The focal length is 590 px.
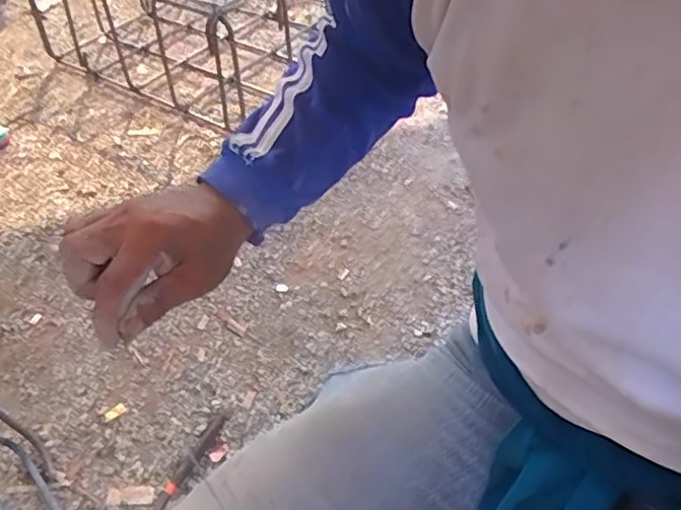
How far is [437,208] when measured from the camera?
3.662 feet

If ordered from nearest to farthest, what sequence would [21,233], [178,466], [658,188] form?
1. [658,188]
2. [178,466]
3. [21,233]

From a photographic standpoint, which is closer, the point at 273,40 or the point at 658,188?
the point at 658,188

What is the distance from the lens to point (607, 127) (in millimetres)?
229

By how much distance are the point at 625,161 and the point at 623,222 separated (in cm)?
2.6

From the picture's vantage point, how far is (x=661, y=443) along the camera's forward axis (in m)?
0.312

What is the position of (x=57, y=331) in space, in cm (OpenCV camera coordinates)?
(-45.8, 12.3, 91.0)

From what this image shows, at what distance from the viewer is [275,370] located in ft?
2.822

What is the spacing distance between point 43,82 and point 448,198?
1.148 meters

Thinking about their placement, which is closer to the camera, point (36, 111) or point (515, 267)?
point (515, 267)

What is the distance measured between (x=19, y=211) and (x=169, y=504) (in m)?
0.737

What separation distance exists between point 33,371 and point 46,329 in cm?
9.1

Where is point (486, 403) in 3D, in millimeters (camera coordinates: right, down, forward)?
(107, 111, 445)

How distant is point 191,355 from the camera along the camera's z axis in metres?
0.868

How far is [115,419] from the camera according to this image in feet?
2.585

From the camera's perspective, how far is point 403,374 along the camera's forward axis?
0.496 meters

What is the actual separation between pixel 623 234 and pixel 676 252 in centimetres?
1.9

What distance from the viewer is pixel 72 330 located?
2.990 ft

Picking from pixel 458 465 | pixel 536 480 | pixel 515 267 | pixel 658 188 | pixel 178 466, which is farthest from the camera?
pixel 178 466

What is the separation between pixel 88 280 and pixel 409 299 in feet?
2.086

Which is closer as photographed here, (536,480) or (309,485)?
(536,480)

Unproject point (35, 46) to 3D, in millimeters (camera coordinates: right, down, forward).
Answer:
(-906, -615, 1719)

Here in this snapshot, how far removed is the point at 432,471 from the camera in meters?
0.422
